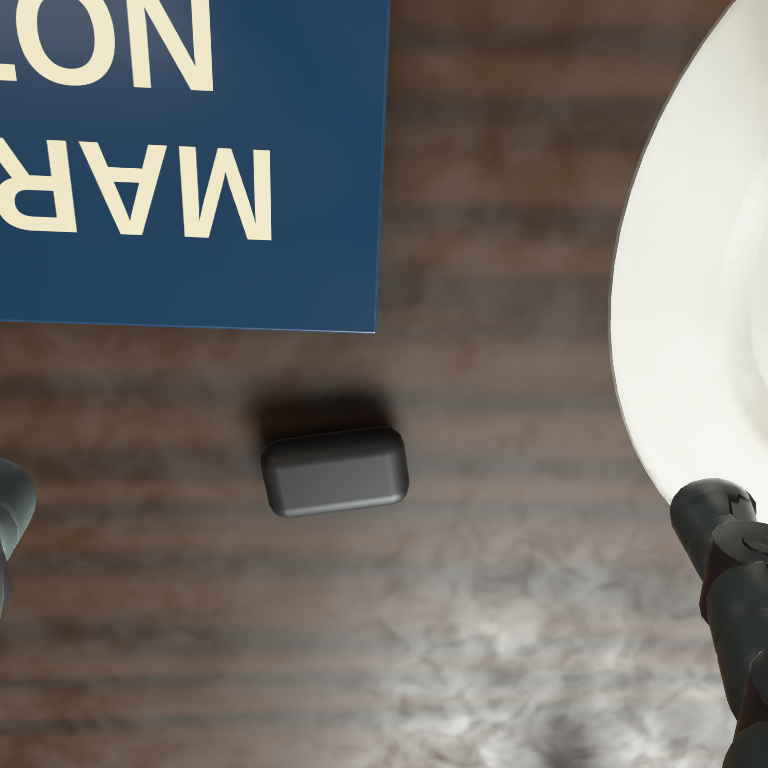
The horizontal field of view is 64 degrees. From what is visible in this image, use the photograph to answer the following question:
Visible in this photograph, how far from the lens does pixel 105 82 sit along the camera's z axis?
308 mm

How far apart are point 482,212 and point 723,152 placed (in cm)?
19.9

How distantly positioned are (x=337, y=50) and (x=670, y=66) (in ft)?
0.61

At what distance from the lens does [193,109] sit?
1.029 feet

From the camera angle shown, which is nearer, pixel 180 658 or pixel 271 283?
pixel 271 283

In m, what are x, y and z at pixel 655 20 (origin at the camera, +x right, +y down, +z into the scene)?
(0.147, -0.197, 0.331)

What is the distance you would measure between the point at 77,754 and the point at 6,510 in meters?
0.51

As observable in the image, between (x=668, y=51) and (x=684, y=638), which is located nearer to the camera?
(x=668, y=51)

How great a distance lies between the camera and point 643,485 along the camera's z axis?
1.409 feet

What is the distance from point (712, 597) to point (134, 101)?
1.083ft

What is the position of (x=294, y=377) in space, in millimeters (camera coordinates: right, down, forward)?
(-58, -4, 394)

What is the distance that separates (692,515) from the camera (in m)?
0.12

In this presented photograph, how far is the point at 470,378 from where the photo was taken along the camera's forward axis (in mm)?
398

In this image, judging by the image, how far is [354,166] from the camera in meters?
0.33

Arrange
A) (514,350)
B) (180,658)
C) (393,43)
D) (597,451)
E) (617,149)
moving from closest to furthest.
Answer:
(393,43), (617,149), (514,350), (597,451), (180,658)

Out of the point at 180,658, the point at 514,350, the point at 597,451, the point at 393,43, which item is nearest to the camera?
the point at 393,43

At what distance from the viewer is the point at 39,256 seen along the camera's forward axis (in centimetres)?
33.6

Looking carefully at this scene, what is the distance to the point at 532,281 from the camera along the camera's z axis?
378 millimetres

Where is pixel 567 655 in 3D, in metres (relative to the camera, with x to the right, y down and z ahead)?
(0.144, 0.213, 0.479)

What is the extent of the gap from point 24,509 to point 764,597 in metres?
0.13

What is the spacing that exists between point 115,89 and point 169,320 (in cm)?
12.0

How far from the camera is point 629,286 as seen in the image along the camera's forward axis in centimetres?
18.0

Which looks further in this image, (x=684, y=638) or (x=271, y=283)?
(x=684, y=638)
